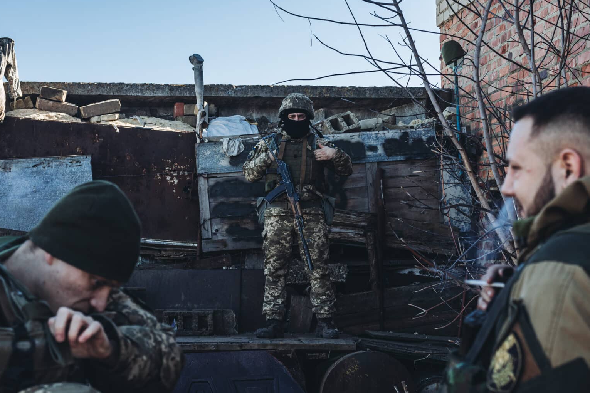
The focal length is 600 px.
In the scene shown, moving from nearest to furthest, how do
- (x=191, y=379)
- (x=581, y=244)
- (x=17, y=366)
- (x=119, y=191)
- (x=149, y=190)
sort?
1. (x=581, y=244)
2. (x=17, y=366)
3. (x=119, y=191)
4. (x=191, y=379)
5. (x=149, y=190)

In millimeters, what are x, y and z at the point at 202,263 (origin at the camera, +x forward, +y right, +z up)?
(6877, -1044, -760)

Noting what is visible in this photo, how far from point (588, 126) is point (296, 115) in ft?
15.0

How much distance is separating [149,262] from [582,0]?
5010 millimetres

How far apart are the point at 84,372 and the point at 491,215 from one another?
2186mm

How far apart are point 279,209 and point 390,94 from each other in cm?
300

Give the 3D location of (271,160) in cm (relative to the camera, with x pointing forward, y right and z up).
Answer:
(582, -23, 35)

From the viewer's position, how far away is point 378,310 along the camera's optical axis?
621 centimetres

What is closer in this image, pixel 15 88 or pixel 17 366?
pixel 17 366

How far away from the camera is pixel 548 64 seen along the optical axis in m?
4.76

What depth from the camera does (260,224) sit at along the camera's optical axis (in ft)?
22.1

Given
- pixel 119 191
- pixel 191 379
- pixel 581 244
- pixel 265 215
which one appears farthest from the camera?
pixel 265 215

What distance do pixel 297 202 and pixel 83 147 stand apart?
2.70 m

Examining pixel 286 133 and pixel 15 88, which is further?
pixel 15 88

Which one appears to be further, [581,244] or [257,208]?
[257,208]

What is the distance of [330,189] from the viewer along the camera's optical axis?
22.8ft

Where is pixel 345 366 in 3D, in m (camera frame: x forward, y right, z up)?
(4.97, 0.42, -1.41)

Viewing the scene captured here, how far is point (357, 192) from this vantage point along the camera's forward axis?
7.04m

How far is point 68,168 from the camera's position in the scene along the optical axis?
22.0 feet

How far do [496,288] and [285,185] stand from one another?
4189mm

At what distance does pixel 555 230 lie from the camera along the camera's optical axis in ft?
4.49

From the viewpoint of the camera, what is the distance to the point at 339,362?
4.96 m

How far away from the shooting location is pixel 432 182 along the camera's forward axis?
7068 mm
